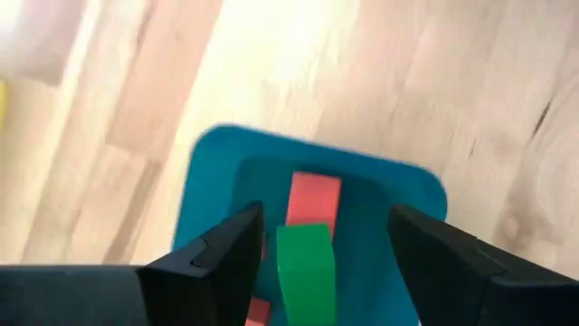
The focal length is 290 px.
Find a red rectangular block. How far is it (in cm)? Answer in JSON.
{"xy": [315, 196], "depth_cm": 17.1}
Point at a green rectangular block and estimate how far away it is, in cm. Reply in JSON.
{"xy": [306, 271], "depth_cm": 14.2}
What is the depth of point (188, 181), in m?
0.144
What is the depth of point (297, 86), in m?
0.205
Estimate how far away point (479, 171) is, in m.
0.202
